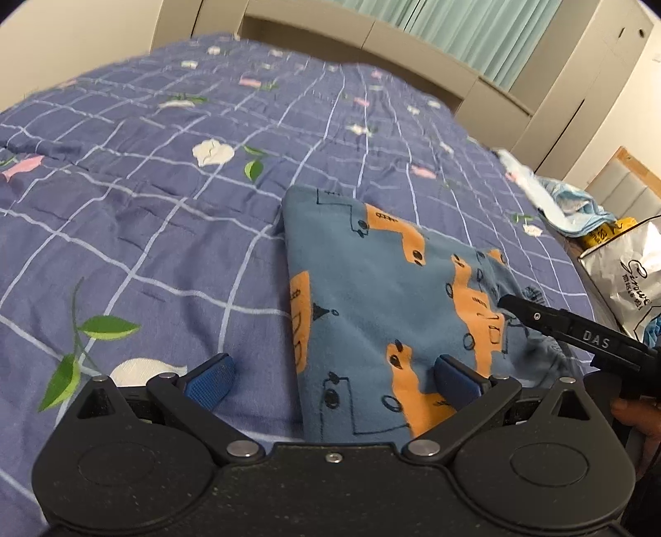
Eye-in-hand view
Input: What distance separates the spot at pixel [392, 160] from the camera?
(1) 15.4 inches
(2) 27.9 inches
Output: (1) 15.4 inches
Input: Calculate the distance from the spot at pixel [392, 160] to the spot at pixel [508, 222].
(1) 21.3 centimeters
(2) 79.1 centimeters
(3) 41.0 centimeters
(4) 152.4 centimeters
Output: (1) 21.3 centimeters
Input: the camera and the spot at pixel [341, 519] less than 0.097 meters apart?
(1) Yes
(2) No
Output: (1) Yes
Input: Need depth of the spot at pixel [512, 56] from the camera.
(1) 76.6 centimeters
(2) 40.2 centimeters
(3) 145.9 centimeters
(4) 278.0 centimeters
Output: (3) 145.9 centimeters
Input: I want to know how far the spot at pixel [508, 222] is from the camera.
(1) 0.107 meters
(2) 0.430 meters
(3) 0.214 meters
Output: (2) 0.430 meters
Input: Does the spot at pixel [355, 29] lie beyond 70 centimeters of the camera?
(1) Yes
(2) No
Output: (1) Yes
